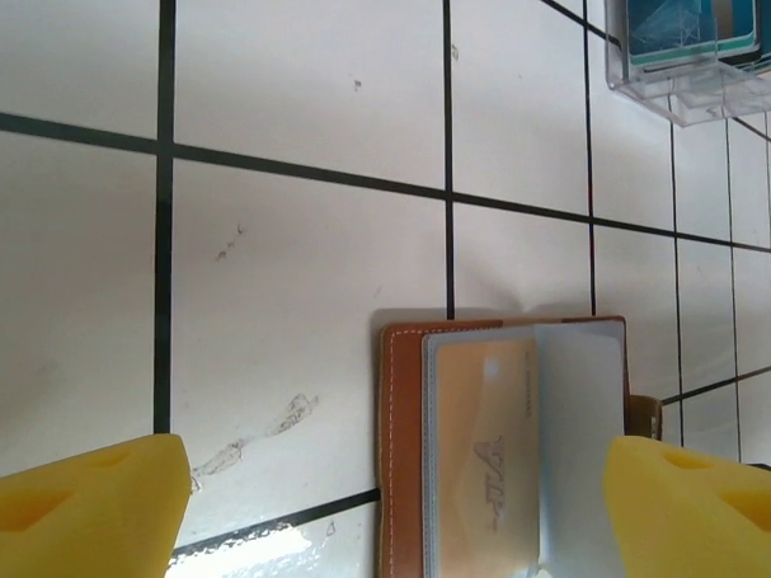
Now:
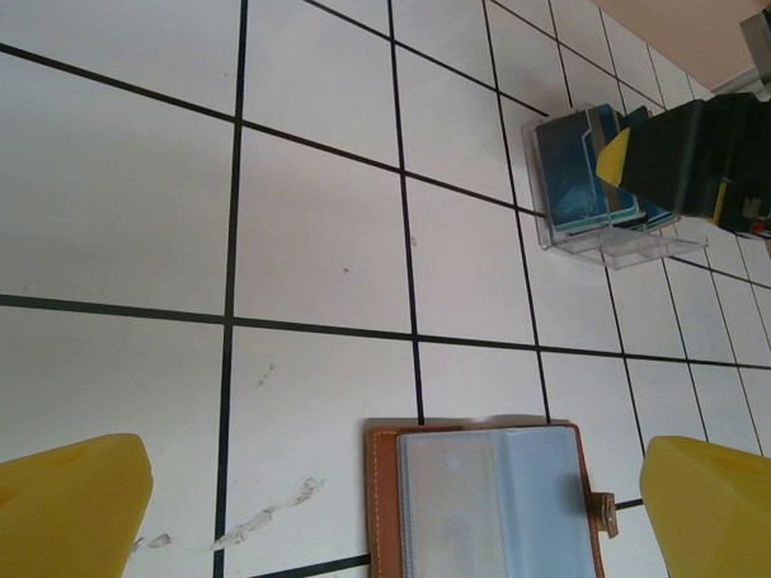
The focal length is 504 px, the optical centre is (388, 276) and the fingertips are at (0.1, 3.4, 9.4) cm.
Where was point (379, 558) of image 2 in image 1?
[391, 497]
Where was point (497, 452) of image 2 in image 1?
[541, 356]
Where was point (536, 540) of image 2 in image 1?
[573, 457]
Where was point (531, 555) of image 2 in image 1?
[567, 475]
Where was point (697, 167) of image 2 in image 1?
out of view
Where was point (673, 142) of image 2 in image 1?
out of view
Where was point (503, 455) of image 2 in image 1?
[547, 359]
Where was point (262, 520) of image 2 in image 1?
[227, 458]
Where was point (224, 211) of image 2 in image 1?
out of view
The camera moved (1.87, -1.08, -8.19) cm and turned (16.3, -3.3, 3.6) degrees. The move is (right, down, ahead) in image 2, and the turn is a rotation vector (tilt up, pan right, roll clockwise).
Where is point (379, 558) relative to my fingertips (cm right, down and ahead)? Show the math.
Same point in image 1: (391, 497)
Lens distortion: small
Corrected for the turn = (391, 497) rotated by (-16.3, 3.3, -3.6) degrees = (445, 698)
Shift in y = 698 - 558 = 140 px
Pixels from centre = 698 - 276 = 422 px
Depth = (focal length * move down - pixels from centre * move ahead) / shift = (504 * (-1.08) - 422 * (-8.19)) / 140 = (-544.32 - (-3456.18)) / 140 = 2911.86 / 140 = 20.8 cm
Right of the camera = (x - centre x) * depth / focal length = (379 - 388) * 20.8 / 504 = -0.4 cm
Down from the camera = (y - centre y) * depth / focal length = (558 - 276) * 20.8 / 504 = 11.6 cm
Offset = (right, down, depth) - fingertips = (-0.4, 11.6, 20.8) - (0.1, 3.4, 9.4) = (-0.5, 8.2, 11.4) cm
Would the fingertips close on that exact spot? no
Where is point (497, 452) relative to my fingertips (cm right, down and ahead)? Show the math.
Same point in image 1: (541, 356)
Lens distortion: small
Corrected for the turn = (541, 356) rotated by (-16.3, 3.3, -3.6) degrees = (599, 506)
Shift in x = 599 - 497 = 102 px
Pixels from centre = 599 - 388 = 211 px
Depth = (focal length * move right - pixels from centre * move ahead) / shift = (504 * 1.87 - 211 * (-8.19)) / 102 = (942.48 - (-1728.09)) / 102 = 2670.57 / 102 = 26.2 cm
Right of the camera = (x - centre x) * depth / focal length = (497 - 388) * 26.2 / 504 = 5.7 cm
Down from the camera = (y - centre y) * depth / focal length = (452 - 276) * 26.2 / 504 = 9.1 cm
Offset = (right, down, depth) - fingertips = (5.7, 9.1, 26.2) - (0.1, 3.4, 9.4) = (5.6, 5.7, 16.8) cm
Would the fingertips close on that exact spot? no
